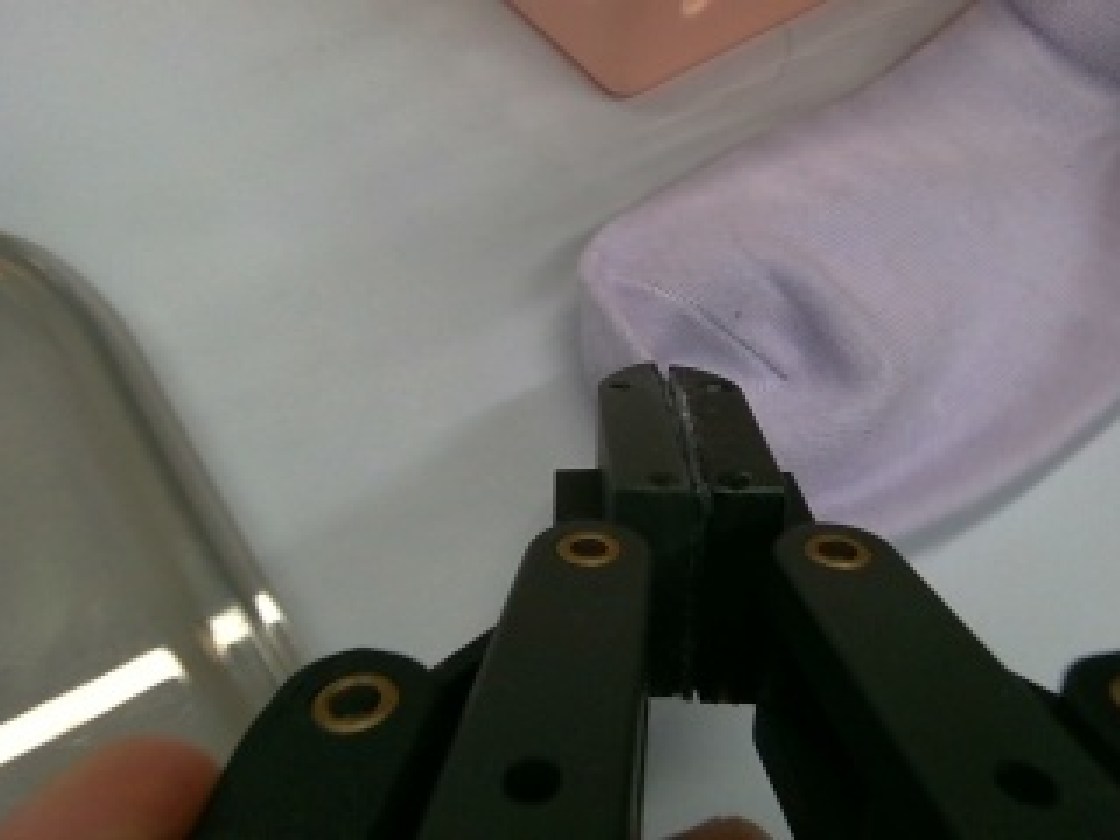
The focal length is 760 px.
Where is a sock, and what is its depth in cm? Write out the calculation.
Pixel: (946, 260)
Edge pixels: (865, 93), (1073, 438)
Size in the image = √((1073 - 865)² + (438 - 93)²) = 403 px
Actual size ≈ 8.0 cm
Distance = focal length · actual size / size in the image = 760 · 8.0 / 403 = 15.1 cm
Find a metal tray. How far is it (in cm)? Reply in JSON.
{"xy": [64, 621], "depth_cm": 9.3}
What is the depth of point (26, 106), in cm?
12.9
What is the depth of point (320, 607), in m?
0.102
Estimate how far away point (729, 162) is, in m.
0.144
